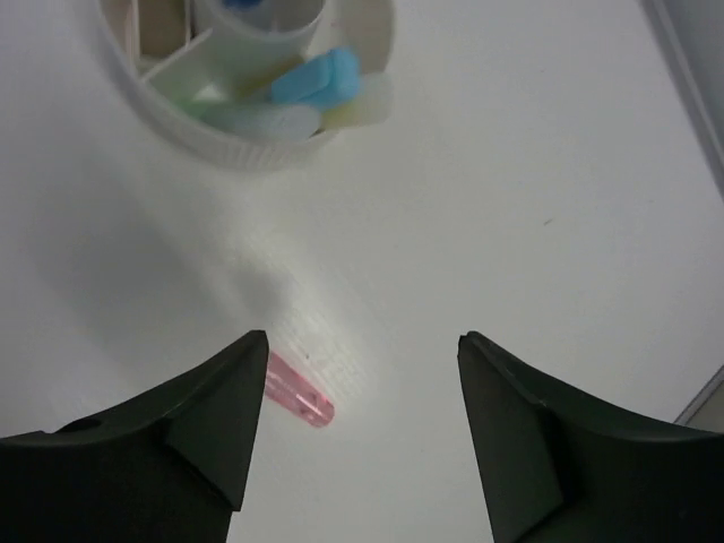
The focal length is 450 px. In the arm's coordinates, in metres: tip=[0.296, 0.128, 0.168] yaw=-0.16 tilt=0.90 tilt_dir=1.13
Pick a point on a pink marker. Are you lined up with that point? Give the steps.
Pink marker: at (296, 398)
Going straight down, the gripper lands at: (282, 305)
Gap right in the picture ≈ 0.010 m
Gap up in the picture ≈ -0.067 m
Picture right, in the arm's axes = (cos(yaw), sin(yaw)) = (cos(-0.16), sin(-0.16)) = (0.987, -0.159)
Picture up, in the arm's axes = (-sin(yaw), cos(yaw)) = (0.159, 0.987)
Move = gap right × picture right + gap up × picture up = 0.010 × (0.987, -0.159) + (-0.067) × (0.159, 0.987) = (-0.001, -0.068) m
New position = tip + move = (0.296, 0.128) + (-0.001, -0.068) = (0.295, 0.060) m
Distance to move = √((-0.001)² + (-0.068)²) = 0.068 m
Lined up (within 0.02 m)? 0.068 ≥ 0.02, so no
